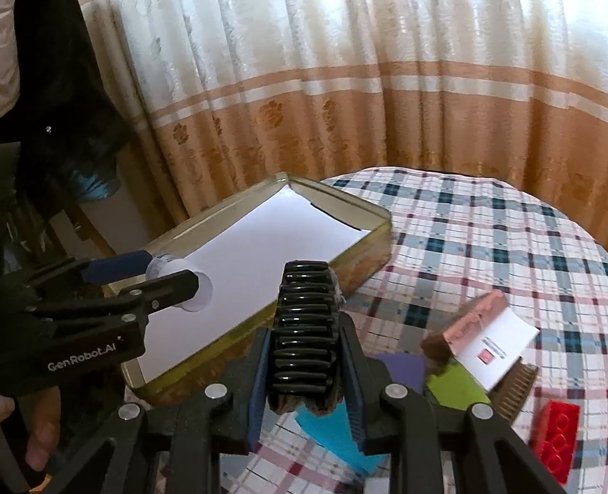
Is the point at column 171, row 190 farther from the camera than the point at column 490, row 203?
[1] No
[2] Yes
[2] Yes
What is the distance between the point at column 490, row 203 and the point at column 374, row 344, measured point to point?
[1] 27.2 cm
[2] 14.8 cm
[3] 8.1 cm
[1] 27.2 cm
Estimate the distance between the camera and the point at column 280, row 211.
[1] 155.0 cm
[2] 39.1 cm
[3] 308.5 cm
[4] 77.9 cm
[2] 39.1 cm
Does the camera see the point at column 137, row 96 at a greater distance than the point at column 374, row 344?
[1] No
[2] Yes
[2] Yes
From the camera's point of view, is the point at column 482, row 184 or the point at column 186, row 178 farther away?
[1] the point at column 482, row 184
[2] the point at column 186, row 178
[2] the point at column 186, row 178
